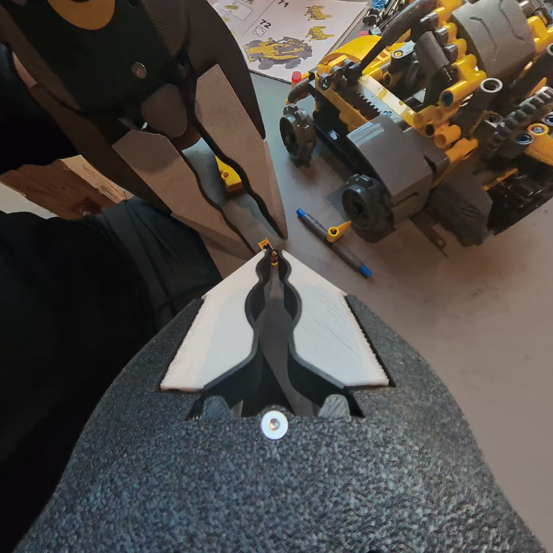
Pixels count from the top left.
Q1. Along the viewing direction, how far away is the point at (334, 350), in centimeters?
A1. Approximately 7.4 cm

Q2. Let me know the depth of the point at (62, 186). Answer in centimeters.
A2. Approximately 81.5 cm

Q3. The point at (505, 290) — depth, in centimeters?
A3. Approximately 14.3 cm

Q4. In this image, which is closer: the point at (291, 222) or the point at (168, 159)?
A4. The point at (168, 159)

Q5. What is the distance between the camera and the point at (158, 119), in centimeters?
A5. Approximately 12.5 cm

